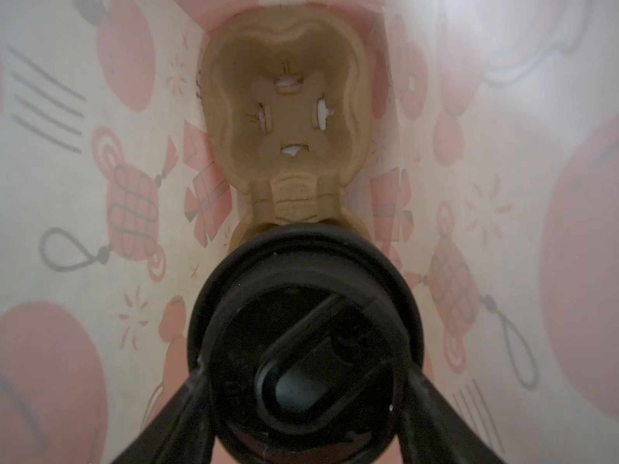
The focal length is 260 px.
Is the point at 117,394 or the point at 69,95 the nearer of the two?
the point at 69,95

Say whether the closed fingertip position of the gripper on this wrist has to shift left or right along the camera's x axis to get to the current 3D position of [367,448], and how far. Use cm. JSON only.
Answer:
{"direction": "right", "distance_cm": 2.1}

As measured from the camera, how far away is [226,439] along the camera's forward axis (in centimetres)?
8.7

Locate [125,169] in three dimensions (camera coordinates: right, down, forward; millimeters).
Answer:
(-72, -23, 100)

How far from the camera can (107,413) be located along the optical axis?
0.090m

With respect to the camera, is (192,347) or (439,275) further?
(439,275)

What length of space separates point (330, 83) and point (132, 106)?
0.389 ft

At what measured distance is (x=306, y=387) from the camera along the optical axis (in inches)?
3.39

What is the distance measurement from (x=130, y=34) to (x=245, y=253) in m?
0.095

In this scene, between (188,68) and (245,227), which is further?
(245,227)

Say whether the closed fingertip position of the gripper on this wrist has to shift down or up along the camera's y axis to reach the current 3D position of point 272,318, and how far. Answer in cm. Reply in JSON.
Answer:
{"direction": "up", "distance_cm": 2.1}

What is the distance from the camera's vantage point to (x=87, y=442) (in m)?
0.081

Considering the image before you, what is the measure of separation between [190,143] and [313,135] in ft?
0.272

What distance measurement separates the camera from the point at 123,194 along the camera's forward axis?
3.88 inches

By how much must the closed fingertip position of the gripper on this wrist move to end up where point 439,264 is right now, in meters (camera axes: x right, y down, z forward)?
(0.063, -0.032, 0.028)

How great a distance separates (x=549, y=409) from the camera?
0.238 feet

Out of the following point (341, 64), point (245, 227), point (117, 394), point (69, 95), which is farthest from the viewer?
point (245, 227)

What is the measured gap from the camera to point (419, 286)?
146 mm

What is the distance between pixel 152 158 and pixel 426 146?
129 millimetres

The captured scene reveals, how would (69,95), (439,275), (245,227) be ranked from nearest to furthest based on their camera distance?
1. (69,95)
2. (439,275)
3. (245,227)

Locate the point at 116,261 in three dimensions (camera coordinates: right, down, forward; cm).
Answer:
(-7.1, 1.0, 9.5)

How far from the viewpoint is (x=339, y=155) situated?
6.97 inches

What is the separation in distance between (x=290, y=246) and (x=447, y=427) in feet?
0.200

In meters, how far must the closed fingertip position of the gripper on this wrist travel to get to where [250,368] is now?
0.021

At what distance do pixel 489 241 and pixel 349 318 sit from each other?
0.053m

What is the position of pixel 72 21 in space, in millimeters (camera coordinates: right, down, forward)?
(-71, -59, 74)

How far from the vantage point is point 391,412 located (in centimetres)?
8.4
